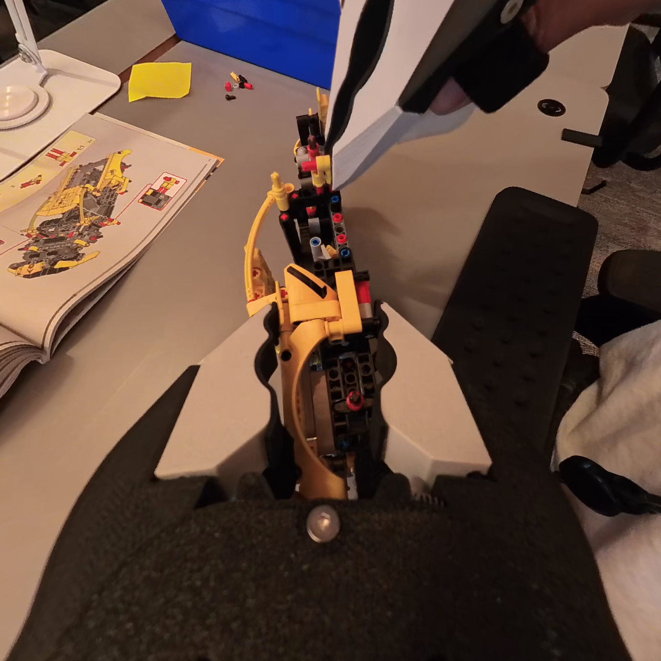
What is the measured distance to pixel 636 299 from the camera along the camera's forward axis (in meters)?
0.290

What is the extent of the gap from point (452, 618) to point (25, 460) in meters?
0.305

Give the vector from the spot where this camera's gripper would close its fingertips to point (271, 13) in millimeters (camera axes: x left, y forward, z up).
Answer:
(69, 170, 355)

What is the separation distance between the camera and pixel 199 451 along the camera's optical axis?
66 mm

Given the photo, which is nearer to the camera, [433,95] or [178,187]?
[433,95]

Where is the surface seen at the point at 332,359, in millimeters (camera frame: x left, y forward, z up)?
(-1, 133, -14)

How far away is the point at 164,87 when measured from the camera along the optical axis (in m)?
0.367

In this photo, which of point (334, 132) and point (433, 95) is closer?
point (433, 95)

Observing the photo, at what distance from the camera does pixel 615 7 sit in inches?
4.09

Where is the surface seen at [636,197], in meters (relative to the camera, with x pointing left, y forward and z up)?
(-1.353, 1.226, 0.587)

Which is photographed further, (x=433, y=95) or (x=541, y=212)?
(x=541, y=212)

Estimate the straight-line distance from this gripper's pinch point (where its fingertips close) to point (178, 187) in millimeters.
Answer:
269

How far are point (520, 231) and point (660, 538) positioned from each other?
241mm

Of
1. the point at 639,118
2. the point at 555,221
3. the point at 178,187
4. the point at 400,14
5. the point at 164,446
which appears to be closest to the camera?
the point at 164,446

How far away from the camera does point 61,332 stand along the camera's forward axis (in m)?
0.238

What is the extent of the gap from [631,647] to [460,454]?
220 mm

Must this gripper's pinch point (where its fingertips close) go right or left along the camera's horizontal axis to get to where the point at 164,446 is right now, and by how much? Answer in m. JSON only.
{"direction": "left", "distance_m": 0.040}

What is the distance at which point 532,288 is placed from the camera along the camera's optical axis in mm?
243

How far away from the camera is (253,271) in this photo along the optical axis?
171 mm

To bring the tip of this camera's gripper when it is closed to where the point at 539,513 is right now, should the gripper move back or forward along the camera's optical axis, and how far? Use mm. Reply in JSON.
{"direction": "back", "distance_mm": 98}

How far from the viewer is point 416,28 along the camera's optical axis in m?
0.090

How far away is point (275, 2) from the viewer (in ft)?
1.016

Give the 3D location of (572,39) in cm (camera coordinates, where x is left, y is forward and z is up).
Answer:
(-36.5, 41.9, 44.0)

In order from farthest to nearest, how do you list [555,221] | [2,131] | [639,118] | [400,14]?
[639,118]
[2,131]
[555,221]
[400,14]

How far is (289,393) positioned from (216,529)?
67 millimetres

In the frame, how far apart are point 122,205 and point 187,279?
0.403ft

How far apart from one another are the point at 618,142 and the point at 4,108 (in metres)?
1.210
